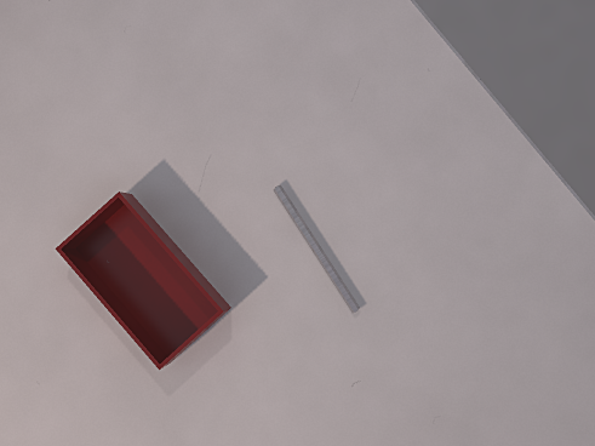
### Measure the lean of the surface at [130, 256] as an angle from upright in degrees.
90°

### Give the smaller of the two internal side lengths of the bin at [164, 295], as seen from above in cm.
3.5cm

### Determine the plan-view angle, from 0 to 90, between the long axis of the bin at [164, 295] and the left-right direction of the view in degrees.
48°

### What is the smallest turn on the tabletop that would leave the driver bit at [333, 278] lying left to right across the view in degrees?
57°

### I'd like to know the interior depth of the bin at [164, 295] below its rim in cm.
1.8cm

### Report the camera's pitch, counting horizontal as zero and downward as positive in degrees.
85°

